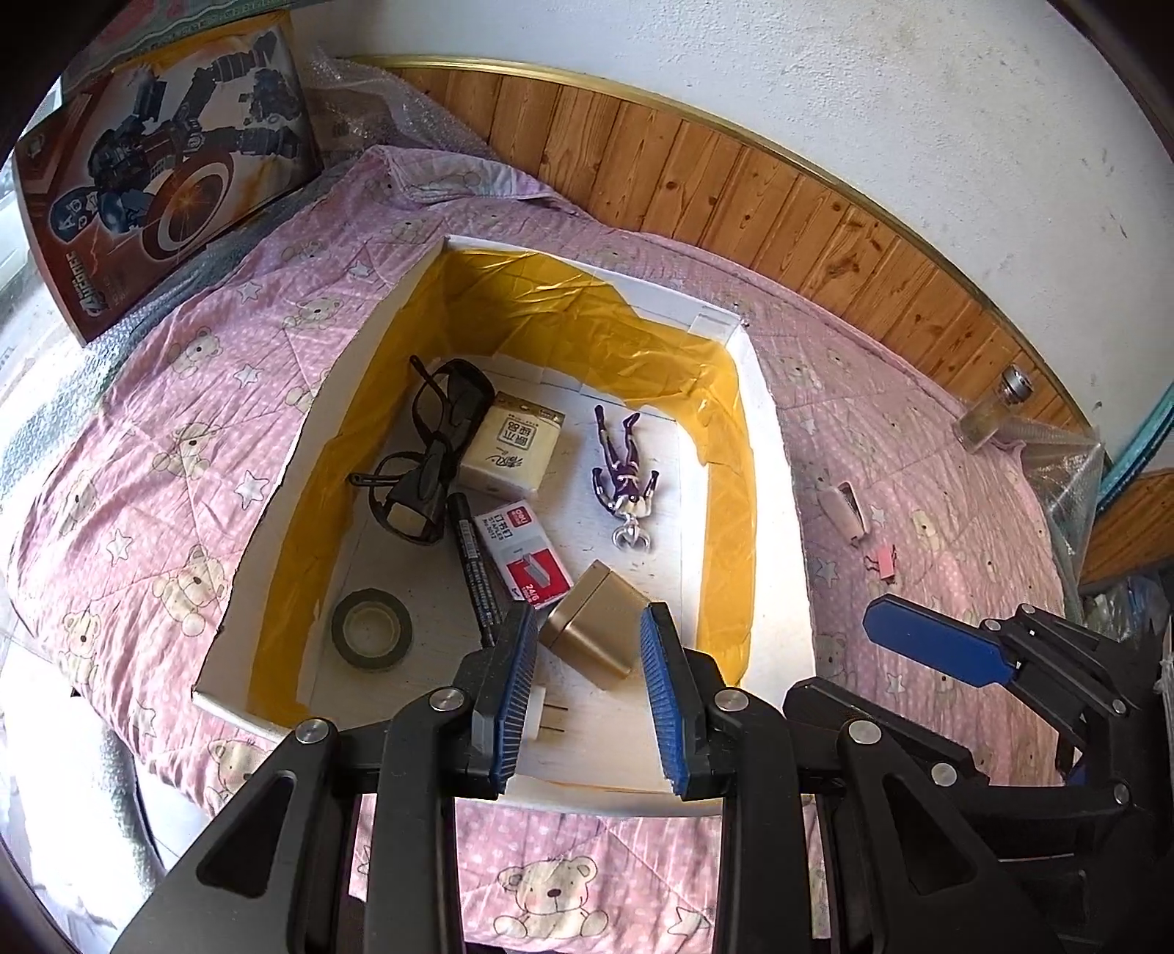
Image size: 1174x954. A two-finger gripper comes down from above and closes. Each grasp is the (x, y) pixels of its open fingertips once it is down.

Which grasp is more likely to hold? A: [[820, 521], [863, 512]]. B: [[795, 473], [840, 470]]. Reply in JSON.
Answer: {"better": "A", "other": "misses"}

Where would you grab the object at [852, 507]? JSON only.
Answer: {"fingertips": [[839, 476], [847, 551]]}

